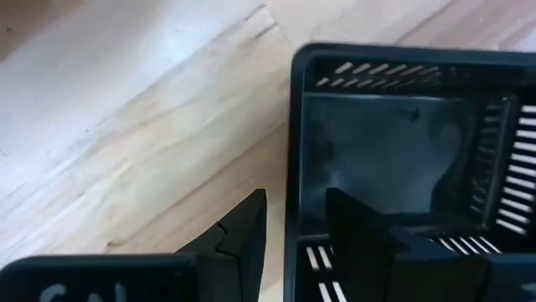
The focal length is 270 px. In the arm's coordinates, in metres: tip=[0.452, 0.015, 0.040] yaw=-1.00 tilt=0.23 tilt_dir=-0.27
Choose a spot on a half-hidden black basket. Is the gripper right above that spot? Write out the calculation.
Half-hidden black basket: at (414, 117)
Spot straight below the gripper: (276, 174)
Offset right in the image ≈ 0.078 m
Offset up in the image ≈ 0.031 m
Image right, in the arm's axes = (cos(yaw), sin(yaw)) = (cos(-1.00), sin(-1.00)) = (0.540, -0.841)
Image up, in the arm's axes = (-sin(yaw), cos(yaw)) = (0.841, 0.540)
Move = offset right * image right + offset up * image up = 0.078 * (0.540, -0.841) + 0.031 * (0.841, 0.540) = (0.068, -0.049) m
New position = tip + move = (0.452, 0.015) + (0.068, -0.049) = (0.520, -0.034) m
Length of the move = sqrt(0.068^2 + (-0.049)^2) = 0.084 m
Lined up (within 0.02 m)? 0.084 >= 0.02, so no
